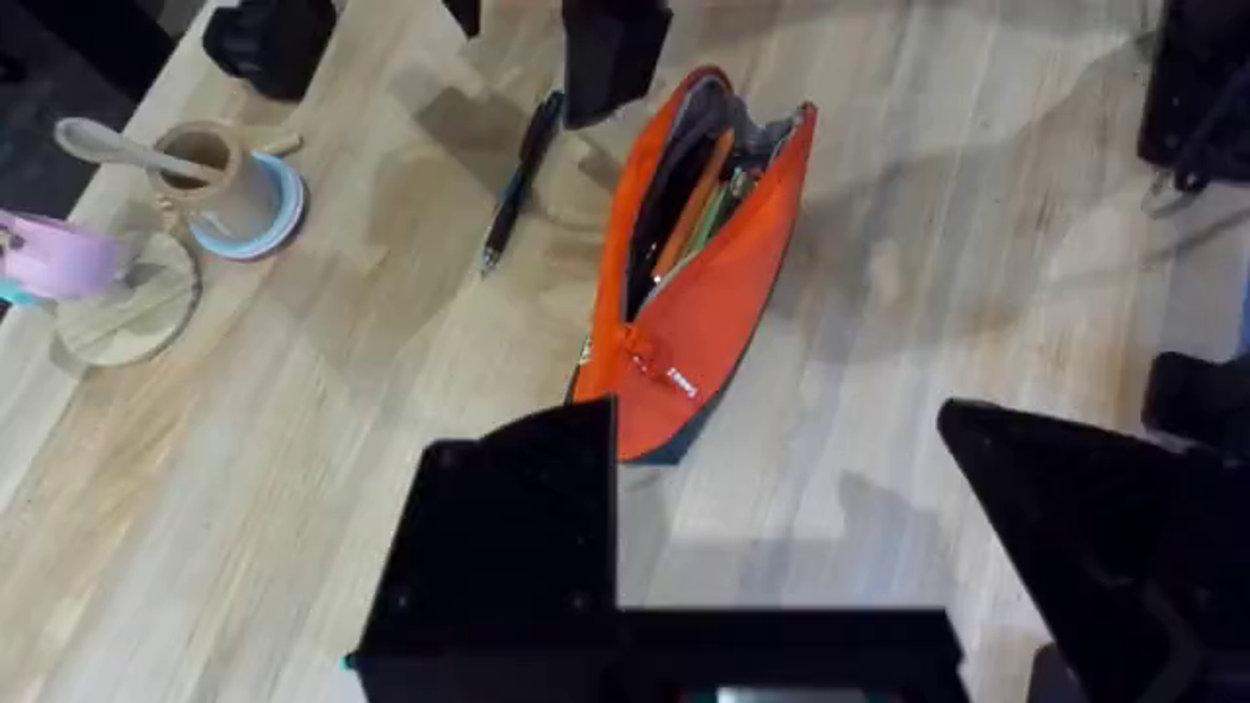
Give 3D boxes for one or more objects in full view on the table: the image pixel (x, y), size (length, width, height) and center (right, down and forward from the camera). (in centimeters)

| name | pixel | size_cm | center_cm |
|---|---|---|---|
| orange pencil case | [668, 350] | [22.1, 8.9, 10.0] | [4.1, -4.7, 40.1] |

